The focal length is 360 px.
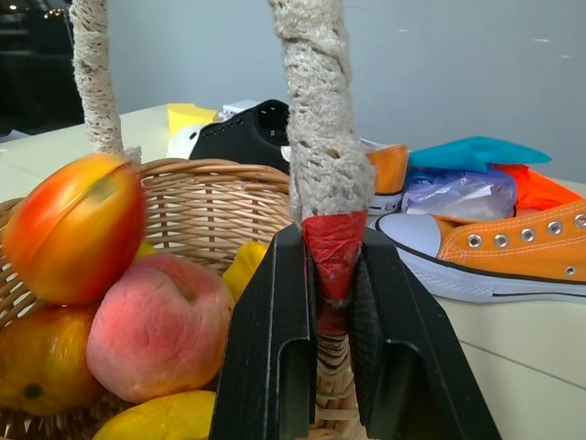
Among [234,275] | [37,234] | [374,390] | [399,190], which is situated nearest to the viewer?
[374,390]

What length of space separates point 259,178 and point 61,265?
125 mm

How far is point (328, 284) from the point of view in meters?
0.07

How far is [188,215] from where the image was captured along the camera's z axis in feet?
0.81

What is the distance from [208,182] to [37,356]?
13.2 centimetres

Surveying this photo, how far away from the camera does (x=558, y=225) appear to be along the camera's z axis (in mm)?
256

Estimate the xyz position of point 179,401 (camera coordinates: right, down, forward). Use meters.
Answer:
(-0.045, 0.076, 0.149)

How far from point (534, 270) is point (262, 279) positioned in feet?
0.93

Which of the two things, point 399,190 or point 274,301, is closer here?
point 274,301

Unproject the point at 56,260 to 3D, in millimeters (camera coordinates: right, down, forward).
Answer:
(-92, 16, 141)

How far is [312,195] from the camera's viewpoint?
0.235 feet

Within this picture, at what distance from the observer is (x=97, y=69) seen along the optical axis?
156 millimetres

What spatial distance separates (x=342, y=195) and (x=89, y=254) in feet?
0.39

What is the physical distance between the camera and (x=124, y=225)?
152 mm

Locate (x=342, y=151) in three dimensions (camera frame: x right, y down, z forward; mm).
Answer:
(11, -13, 70)

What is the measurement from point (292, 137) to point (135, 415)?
0.426ft

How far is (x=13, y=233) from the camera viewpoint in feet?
0.47

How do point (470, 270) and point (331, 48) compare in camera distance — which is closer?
point (331, 48)

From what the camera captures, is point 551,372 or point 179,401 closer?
point 179,401

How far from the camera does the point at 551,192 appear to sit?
1.196ft

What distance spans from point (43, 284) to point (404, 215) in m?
0.25

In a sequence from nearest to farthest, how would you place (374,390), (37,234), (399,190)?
1. (374,390)
2. (37,234)
3. (399,190)

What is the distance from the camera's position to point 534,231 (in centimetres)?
26.1
